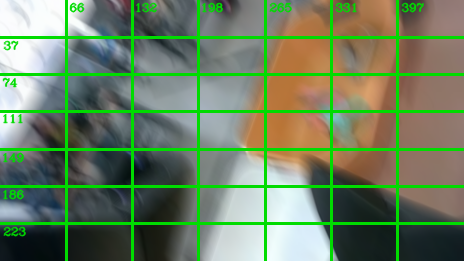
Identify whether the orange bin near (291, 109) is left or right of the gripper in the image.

right

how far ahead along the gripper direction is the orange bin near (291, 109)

around 23.2 centimeters

